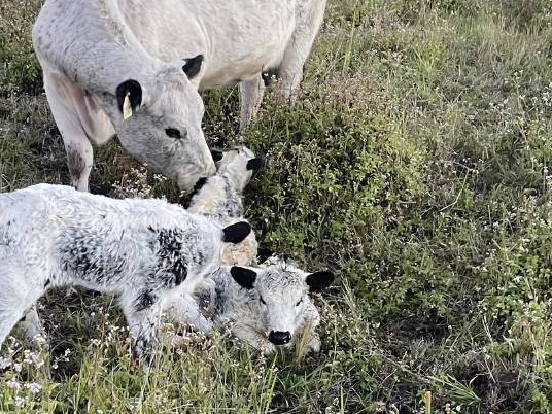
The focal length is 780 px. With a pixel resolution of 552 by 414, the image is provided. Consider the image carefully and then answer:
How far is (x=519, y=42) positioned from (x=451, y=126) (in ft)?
7.17

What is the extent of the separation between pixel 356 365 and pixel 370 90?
2.87 m

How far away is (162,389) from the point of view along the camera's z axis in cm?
372

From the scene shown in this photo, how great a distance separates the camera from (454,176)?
6.15 m

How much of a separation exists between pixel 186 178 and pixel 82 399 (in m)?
1.92

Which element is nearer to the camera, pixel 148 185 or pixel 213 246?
pixel 213 246

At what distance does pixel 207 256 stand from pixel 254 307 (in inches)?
17.2

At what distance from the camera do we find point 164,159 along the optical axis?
5113mm

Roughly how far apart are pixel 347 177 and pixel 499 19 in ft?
13.5

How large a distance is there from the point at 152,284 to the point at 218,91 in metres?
3.50

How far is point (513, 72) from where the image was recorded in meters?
7.75

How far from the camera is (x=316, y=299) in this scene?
495 cm

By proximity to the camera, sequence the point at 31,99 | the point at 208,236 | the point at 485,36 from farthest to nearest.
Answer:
the point at 485,36 → the point at 31,99 → the point at 208,236

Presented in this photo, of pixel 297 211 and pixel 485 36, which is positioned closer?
pixel 297 211

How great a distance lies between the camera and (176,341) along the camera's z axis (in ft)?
13.5

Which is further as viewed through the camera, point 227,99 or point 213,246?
point 227,99

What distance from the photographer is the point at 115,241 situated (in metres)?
3.96

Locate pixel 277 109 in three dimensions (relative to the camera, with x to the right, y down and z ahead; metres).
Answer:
(0.01, -0.78, 6.26)

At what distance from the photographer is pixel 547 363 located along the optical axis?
4.37m

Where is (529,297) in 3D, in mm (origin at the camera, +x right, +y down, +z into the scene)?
(1467, 519, 4805)

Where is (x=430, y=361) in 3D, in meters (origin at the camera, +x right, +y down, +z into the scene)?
(0.85, 0.86, 4.55)

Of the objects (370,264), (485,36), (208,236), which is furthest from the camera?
(485,36)

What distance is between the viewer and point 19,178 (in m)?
5.67
